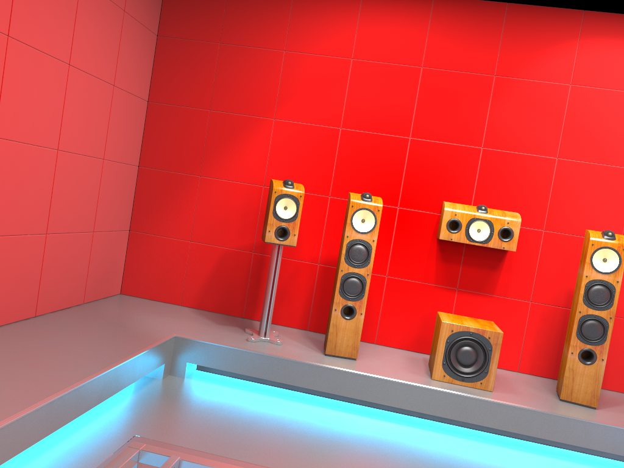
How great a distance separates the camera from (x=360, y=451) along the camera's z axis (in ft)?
8.82

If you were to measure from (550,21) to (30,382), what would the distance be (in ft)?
12.3

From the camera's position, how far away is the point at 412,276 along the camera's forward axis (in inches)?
152

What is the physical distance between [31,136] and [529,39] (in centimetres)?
320

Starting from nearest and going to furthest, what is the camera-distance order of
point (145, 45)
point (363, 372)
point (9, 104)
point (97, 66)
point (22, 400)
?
point (22, 400) → point (9, 104) → point (363, 372) → point (97, 66) → point (145, 45)

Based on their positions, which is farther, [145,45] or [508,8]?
[145,45]

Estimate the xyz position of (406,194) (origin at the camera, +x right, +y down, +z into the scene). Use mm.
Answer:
(674, -284, 3841)

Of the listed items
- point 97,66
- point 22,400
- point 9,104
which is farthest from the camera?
point 97,66

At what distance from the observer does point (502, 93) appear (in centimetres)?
372

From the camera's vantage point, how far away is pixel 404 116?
3.83 meters

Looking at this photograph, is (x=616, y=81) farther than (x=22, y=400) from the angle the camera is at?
Yes

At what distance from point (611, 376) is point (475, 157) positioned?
5.74ft

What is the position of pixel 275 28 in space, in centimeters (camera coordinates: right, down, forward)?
(-27, -151, 396)

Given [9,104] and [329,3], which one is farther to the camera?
[329,3]

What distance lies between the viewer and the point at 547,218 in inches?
146

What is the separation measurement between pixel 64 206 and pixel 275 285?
1.39 m

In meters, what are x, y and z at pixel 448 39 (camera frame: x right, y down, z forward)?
(0.95, -1.36, 3.77)

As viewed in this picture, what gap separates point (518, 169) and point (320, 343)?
5.93ft

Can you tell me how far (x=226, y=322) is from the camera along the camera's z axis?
12.6ft

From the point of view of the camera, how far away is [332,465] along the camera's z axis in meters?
2.49

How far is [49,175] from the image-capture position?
3.13m

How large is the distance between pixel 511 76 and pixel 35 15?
9.67ft

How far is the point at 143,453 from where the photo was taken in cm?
95
